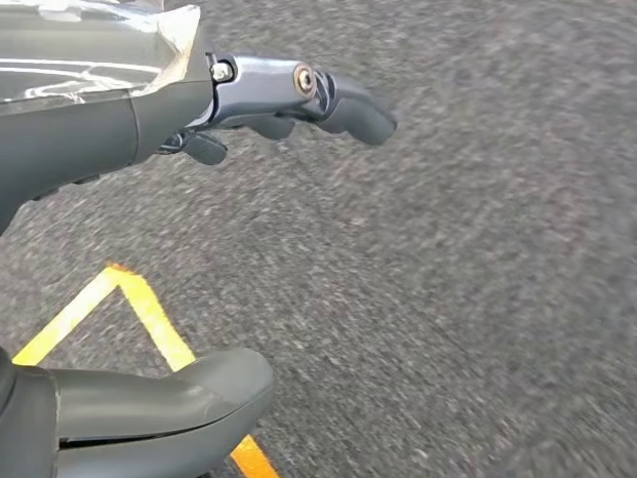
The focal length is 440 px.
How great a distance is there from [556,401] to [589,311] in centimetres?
10.8

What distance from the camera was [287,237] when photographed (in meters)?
0.60

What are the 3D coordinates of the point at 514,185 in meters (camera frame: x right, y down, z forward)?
(0.241, -0.067, 0.568)

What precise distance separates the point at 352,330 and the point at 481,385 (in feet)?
0.52

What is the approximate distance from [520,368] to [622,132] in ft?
1.02

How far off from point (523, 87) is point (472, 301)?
11.26 inches

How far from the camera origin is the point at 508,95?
23.32 inches

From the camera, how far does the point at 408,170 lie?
1.944 feet

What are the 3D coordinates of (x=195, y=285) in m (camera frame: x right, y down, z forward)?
(-0.172, 0.065, 0.604)

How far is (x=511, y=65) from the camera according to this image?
60.0cm

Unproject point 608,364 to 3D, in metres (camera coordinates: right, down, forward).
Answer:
(0.318, 0.138, 0.512)

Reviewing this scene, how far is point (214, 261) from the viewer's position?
1.992 ft

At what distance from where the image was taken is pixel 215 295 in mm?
596

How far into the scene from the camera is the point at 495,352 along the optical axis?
0.53 m

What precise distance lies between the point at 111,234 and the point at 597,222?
0.65m

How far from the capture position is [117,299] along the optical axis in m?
0.62

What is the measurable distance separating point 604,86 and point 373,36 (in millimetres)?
302

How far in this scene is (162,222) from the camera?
63.2 centimetres
